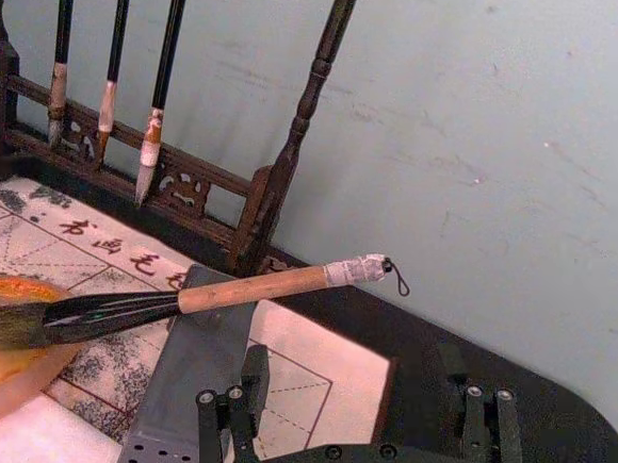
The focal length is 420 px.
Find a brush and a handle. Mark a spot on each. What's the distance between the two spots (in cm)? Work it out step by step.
Brush: at (151, 138), depth: about 30.5 cm
Handle: at (368, 267), depth: about 22.3 cm
Difference in the image plane: about 17.4 cm
Depth difference = 30.5 - 22.3 = 8.2 cm
Total distance = sqrt(difference in the image plane^2 + depth difference^2) = sqrt(17.4^2 + 8.2^2) = 19.2 cm
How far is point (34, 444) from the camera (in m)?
0.209
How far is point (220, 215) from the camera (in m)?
0.464
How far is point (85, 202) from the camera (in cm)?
40.3
